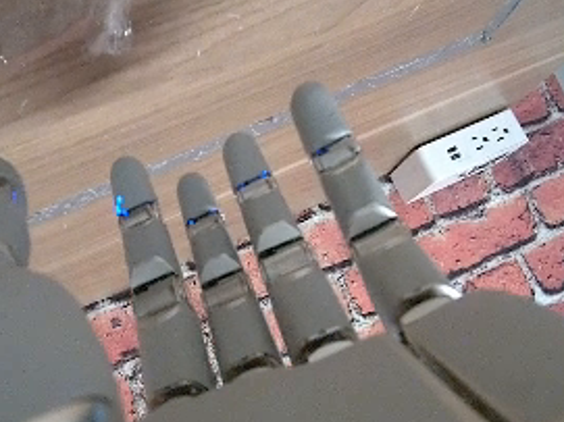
How far does the camera sit from pixel (436, 125)? Roughly is fine.
=> 55 cm
For this image, determine the depth of pixel (28, 92). Roughly is fine.
=> 18 cm
quick q: pixel (367, 100) under 80 cm from the cam?
=> yep
How far away from the viewer does pixel (544, 211) sit? Roughly is fine.
=> 73 cm
